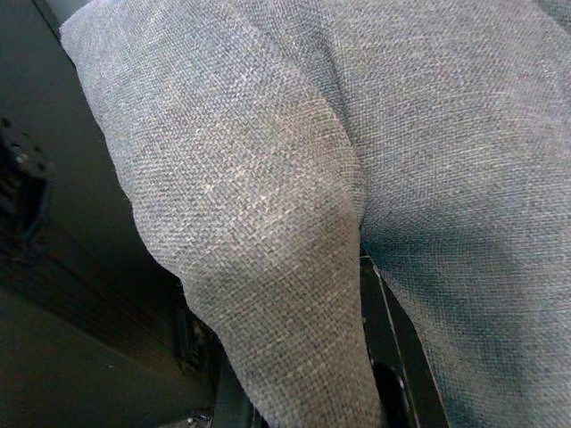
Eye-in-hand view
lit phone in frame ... no
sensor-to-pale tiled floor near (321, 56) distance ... no pale tiled floor in view
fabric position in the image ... (294, 196)
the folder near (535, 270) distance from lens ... not in this picture
